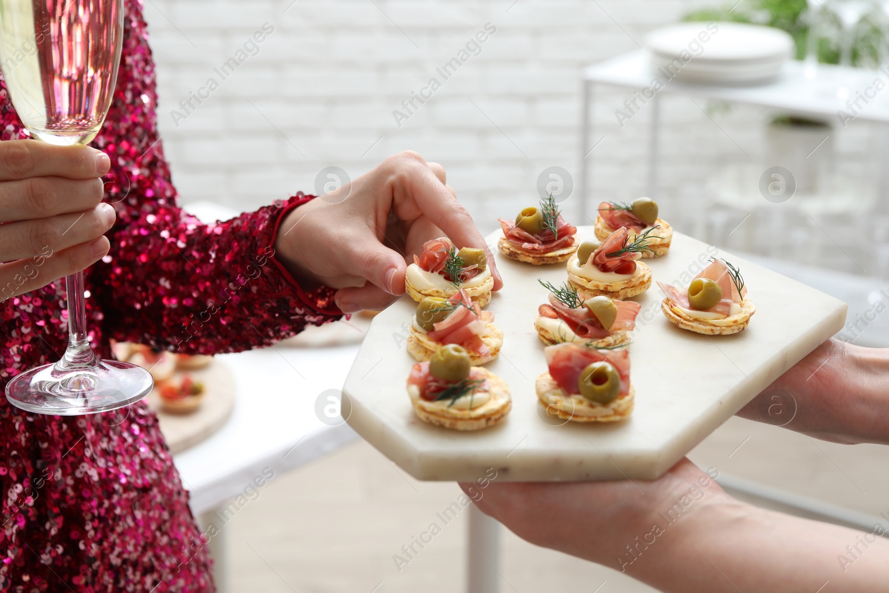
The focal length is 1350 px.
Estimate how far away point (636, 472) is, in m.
1.020
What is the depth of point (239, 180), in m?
2.941
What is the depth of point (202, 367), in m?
1.678
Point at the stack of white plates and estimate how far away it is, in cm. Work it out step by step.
Location: (718, 53)
Edge pixels: (651, 53), (793, 50)
Size in the image = √((793 − 651)² + (53 − 50)²) = 142 px
True size ≈ 25.0 cm
Depth = focal length × true size ÷ size in the image = 1350 × 25.0 ÷ 142 = 237.7 cm
